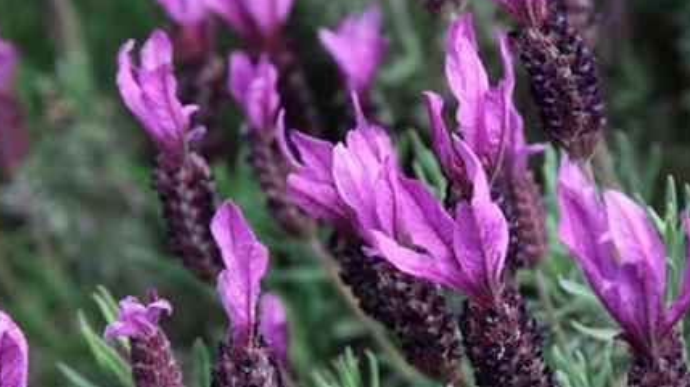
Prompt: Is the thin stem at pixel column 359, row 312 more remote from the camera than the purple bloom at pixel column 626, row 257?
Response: yes

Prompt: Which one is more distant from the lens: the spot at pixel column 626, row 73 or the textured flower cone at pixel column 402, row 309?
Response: the spot at pixel column 626, row 73

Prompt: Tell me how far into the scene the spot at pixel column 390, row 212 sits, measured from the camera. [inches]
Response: 14.2 inches

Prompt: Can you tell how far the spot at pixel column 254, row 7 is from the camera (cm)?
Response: 48.9 centimeters

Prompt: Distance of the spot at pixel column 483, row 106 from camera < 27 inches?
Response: yes

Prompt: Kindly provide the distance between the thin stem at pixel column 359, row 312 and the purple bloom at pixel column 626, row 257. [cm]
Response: 13.1 centimeters

